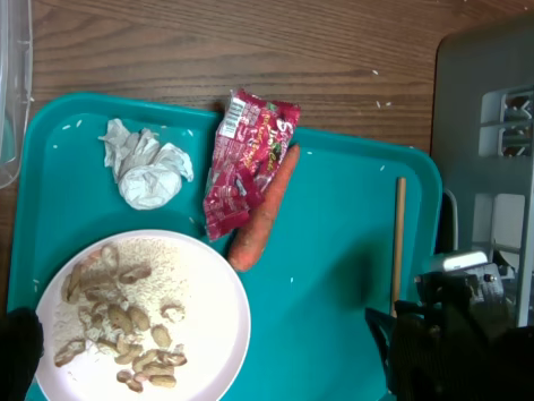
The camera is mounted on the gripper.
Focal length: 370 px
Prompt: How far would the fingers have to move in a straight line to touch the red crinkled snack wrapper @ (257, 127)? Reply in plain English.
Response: Distance from the fingertips to the red crinkled snack wrapper @ (257, 127): 0.244 metres.

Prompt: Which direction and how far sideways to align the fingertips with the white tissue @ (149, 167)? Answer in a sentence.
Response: Measured sideways from the fingers, the position of the white tissue @ (149, 167) is 0.054 metres left.

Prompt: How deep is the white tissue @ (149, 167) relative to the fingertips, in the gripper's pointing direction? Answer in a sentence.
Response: Counting only the direction the gripper points, the white tissue @ (149, 167) is ahead of the jaw tips by 0.208 metres.

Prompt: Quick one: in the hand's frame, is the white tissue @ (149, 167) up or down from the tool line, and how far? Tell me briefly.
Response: The gripper should go 0.036 metres down.

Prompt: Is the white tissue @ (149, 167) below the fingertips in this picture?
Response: No.

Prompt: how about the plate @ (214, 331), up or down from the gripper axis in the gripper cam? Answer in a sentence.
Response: To be aimed dead at the plate @ (214, 331), I should move in my camera view down.

